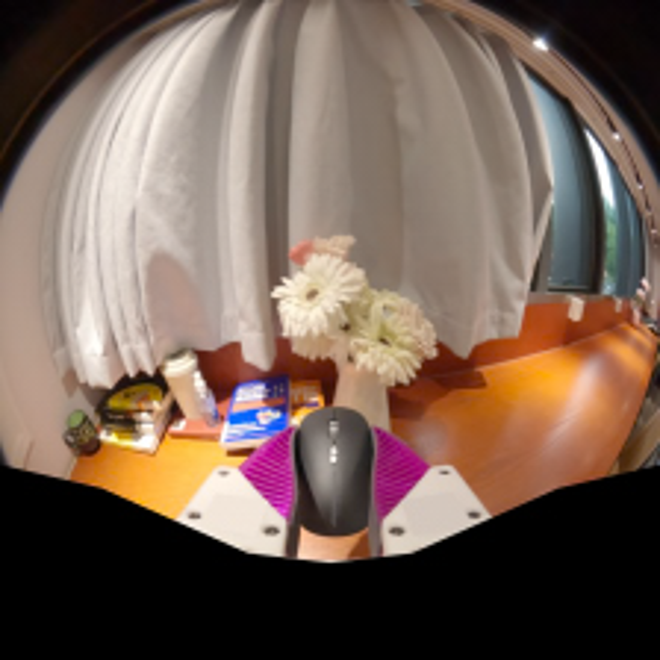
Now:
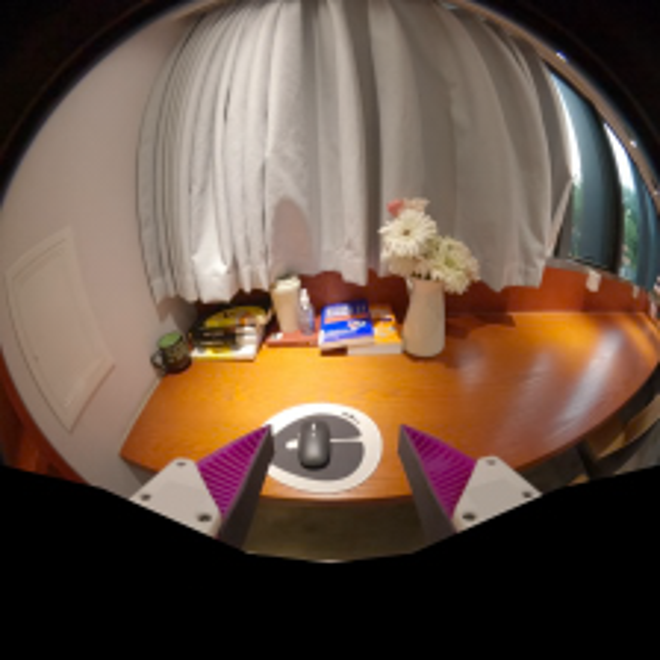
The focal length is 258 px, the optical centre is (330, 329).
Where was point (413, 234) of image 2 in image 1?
[321, 297]
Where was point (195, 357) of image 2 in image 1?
[103, 441]
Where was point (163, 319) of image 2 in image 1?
[71, 394]
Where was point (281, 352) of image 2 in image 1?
[184, 445]
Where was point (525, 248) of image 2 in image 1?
[500, 289]
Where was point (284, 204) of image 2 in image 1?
[158, 261]
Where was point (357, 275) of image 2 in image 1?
[257, 355]
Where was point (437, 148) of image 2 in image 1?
[375, 163]
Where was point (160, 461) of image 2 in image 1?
out of view
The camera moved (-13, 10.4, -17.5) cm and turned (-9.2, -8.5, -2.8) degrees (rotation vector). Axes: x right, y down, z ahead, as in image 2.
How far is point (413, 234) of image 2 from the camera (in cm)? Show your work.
Match in image 1: (321, 297)
Lens distortion: too large to triangulate
Depth ≈ 48.1 cm
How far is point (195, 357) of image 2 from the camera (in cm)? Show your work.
Match in image 1: (103, 441)
Lens distortion: too large to triangulate
Depth ≈ 71.1 cm
